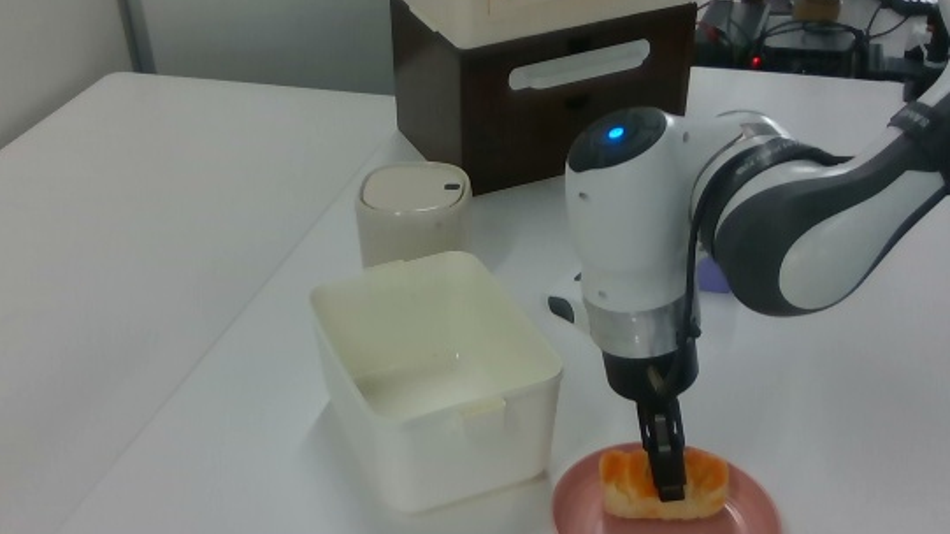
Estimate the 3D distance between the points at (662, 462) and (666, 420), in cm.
3.4
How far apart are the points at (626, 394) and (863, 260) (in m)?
0.230
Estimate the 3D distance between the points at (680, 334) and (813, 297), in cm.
13.2
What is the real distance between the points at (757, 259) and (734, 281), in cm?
2.6
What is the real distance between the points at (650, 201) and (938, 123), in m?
0.181
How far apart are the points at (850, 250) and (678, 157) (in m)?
0.131
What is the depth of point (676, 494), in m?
0.927
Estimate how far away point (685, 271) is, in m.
0.797
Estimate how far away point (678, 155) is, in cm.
74.4
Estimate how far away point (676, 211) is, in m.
0.756
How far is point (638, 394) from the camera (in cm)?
86.1
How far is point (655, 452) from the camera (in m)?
0.858
